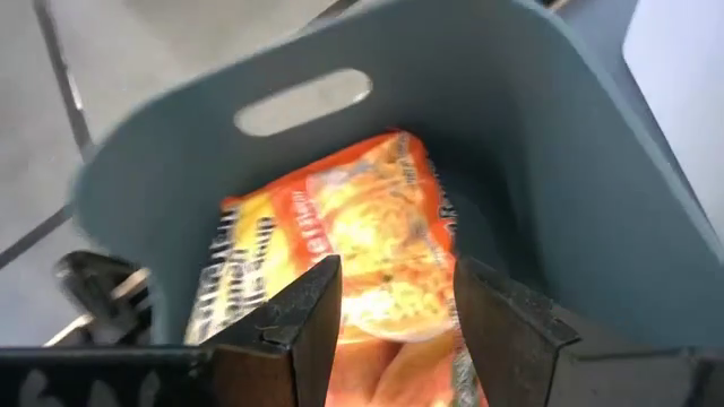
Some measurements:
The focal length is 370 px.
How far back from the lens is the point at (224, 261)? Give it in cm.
15.5 centimetres
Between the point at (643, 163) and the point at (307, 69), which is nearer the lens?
the point at (643, 163)
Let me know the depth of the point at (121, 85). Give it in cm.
159.2 centimetres
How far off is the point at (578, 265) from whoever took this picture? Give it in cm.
14.2 centimetres
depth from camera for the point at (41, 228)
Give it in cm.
140.6 centimetres
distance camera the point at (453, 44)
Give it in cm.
13.2 centimetres
